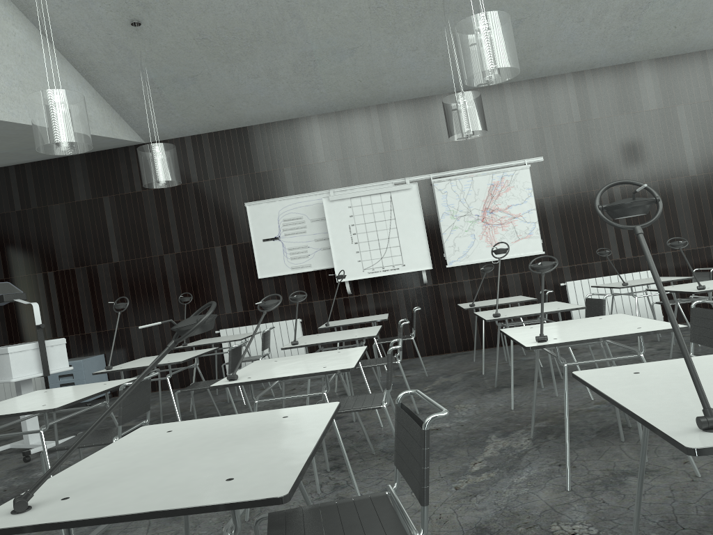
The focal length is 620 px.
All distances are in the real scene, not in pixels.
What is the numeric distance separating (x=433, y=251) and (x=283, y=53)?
9.68ft

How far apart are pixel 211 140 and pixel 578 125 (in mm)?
4674

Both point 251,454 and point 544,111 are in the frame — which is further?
point 544,111

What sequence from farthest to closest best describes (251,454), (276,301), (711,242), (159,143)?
(711,242)
(159,143)
(276,301)
(251,454)

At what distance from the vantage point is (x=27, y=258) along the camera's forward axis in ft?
27.0

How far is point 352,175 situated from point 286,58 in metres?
1.70

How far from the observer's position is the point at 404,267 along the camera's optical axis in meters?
7.57

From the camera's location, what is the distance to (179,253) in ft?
26.4

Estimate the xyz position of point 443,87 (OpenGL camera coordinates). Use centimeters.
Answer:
(108, 225, -772)

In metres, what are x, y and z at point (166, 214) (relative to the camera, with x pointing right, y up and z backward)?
(-2.49, 0.69, -8.08)

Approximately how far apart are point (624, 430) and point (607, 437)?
0.47 feet

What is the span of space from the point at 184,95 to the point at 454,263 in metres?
3.82

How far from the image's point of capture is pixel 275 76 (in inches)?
281

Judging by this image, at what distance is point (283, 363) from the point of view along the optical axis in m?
3.43

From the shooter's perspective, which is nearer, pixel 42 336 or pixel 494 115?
pixel 42 336

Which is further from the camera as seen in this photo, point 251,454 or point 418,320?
point 418,320

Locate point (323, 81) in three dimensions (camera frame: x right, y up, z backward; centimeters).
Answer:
(-39, 221, -732)

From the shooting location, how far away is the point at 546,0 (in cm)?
647

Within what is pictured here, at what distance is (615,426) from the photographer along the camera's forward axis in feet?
11.8

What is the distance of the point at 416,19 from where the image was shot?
6.52 metres

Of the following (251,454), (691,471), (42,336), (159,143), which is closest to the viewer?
(251,454)

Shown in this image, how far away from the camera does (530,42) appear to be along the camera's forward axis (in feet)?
23.3

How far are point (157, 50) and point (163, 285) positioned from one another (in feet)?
9.81
